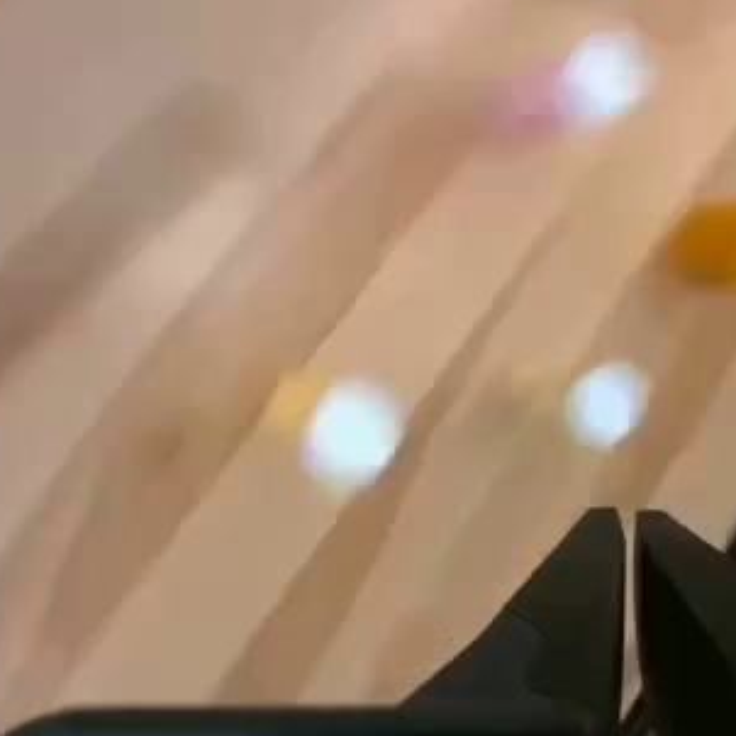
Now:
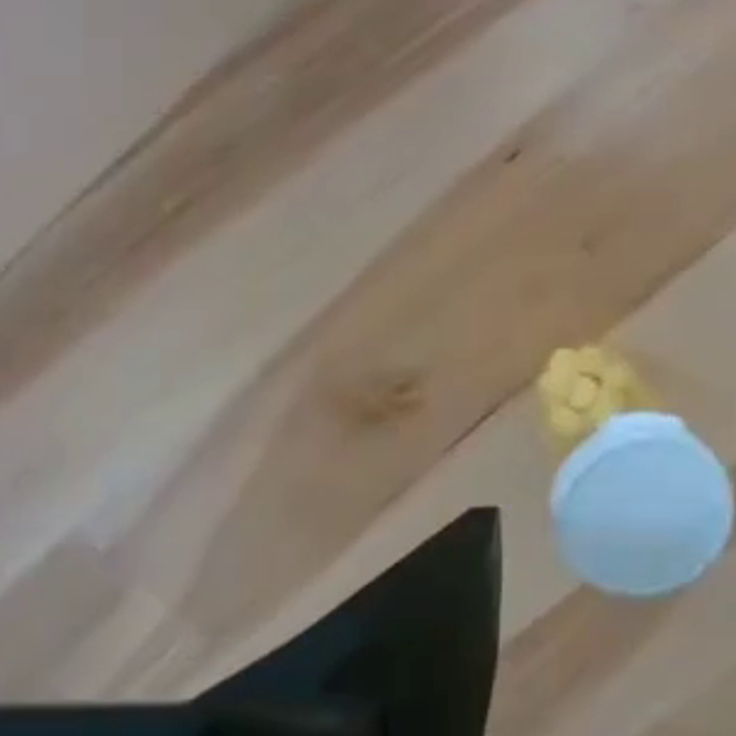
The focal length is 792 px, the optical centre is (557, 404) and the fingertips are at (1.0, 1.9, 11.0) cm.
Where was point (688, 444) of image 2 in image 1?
[375, 413]
